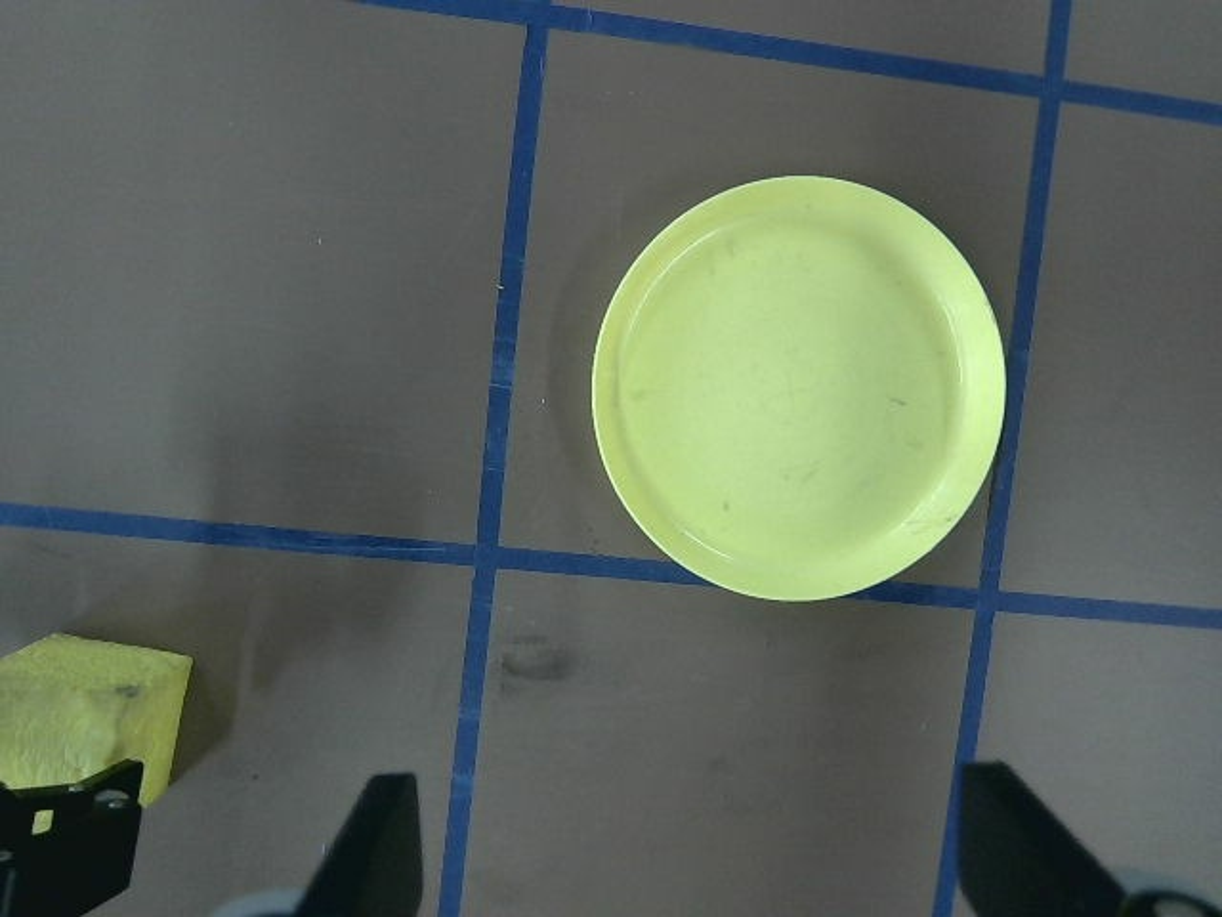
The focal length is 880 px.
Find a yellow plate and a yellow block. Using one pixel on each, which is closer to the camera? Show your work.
Yellow plate: pixel (799, 371), depth ≈ 39.9 cm
Yellow block: pixel (86, 705), depth ≈ 32.9 cm
Depths: 32.9 < 39.9
Closer: yellow block
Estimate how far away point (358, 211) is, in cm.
38.0
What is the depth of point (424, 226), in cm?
38.3
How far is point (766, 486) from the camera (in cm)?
40.1
